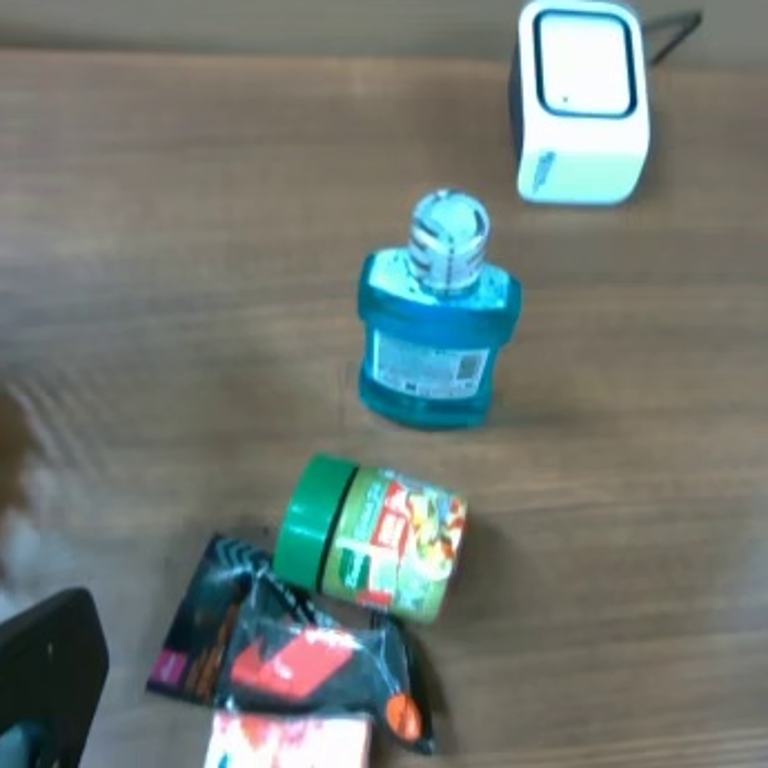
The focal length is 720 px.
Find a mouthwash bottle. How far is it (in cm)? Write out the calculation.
Pixel: (439, 301)
Edge pixels: (359, 309), (519, 309)
Apparent size = 519 - 359 = 160 px
Physical size: about 7.4 cm
Depth = focal length * physical size / apparent size = 720 * 7.4 / 160 = 33.3 cm
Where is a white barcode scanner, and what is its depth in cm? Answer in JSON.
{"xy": [579, 61], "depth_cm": 49.9}
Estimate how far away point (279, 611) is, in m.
0.36
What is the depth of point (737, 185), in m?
0.57
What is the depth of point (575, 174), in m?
0.51
